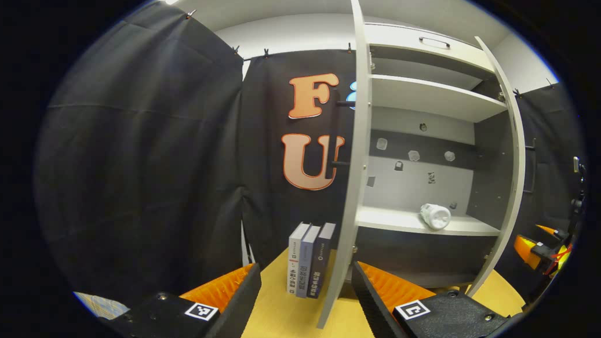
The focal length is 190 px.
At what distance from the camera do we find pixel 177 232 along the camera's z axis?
598 millimetres

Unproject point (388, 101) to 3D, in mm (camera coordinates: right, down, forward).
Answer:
(324, -295, 597)

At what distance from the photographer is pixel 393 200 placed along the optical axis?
65.1 centimetres

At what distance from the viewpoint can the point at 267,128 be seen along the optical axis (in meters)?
1.01

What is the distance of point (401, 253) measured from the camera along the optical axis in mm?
564

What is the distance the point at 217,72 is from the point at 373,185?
986 mm

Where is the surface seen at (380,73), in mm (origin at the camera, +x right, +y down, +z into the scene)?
(319, -455, 618)

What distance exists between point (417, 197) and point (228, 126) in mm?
959

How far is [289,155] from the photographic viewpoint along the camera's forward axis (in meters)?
0.95

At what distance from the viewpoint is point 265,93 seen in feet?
3.36

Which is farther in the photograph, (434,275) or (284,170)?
(284,170)

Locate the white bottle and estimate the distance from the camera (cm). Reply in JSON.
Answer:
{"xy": [435, 216], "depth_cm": 34.4}

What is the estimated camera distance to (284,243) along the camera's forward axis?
3.158 feet

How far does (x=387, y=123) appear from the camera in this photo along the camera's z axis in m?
0.67

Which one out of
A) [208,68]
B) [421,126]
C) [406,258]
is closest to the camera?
[406,258]

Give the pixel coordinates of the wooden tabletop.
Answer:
[286, 330]

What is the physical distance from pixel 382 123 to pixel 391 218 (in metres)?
0.43

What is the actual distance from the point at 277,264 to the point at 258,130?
776 millimetres

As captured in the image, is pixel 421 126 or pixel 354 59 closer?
pixel 421 126
